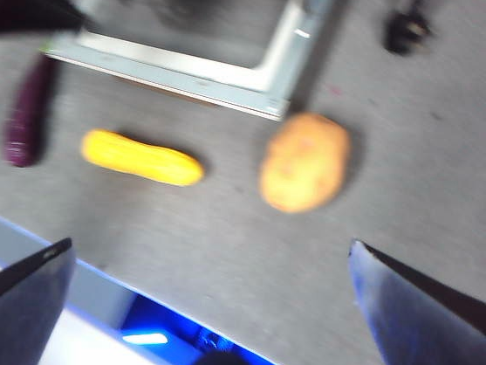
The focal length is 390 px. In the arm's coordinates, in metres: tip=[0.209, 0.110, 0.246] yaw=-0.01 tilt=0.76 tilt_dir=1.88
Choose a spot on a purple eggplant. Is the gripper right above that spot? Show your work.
Purple eggplant: at (25, 123)
Going straight down, the gripper lands at: (287, 289)
Offset right in the picture: about -0.281 m
Offset up in the picture: about 0.181 m
Picture right, in the arm's axes = (cos(yaw), sin(yaw)) = (cos(-0.01), sin(-0.01)) = (1.000, -0.010)
Picture up, in the arm's axes = (-sin(yaw), cos(yaw)) = (0.010, 1.000)
Move = offset right * picture right + offset up * picture up = -0.281 * (1.000, -0.010) + 0.181 * (0.010, 1.000) = (-0.279, 0.184) m
Target = tip + move = (0.209, 0.110) + (-0.279, 0.184) = (-0.070, 0.294) m
Length of the move = sqrt((-0.279)^2 + 0.184^2) = 0.334 m
Lined up (within 0.02 m)? 0.334 >= 0.02, so no
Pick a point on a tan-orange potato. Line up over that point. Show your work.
Tan-orange potato: at (306, 158)
Going straight down, the gripper lands at: (287, 289)
Offset right in the picture: about 0.027 m
Offset up in the picture: about 0.095 m
Picture right, in the arm's axes = (cos(yaw), sin(yaw)) = (cos(-0.01), sin(-0.01)) = (1.000, -0.010)
Picture up, in the arm's axes = (-sin(yaw), cos(yaw)) = (0.010, 1.000)
Move = offset right * picture right + offset up * picture up = 0.027 * (1.000, -0.010) + 0.095 * (0.010, 1.000) = (0.028, 0.095) m
Target = tip + move = (0.209, 0.110) + (0.028, 0.095) = (0.237, 0.205) m
Length of the move = sqrt(0.028^2 + 0.095^2) = 0.099 m
Lined up to begin with (within 0.02 m)? 0.099 >= 0.02, so no
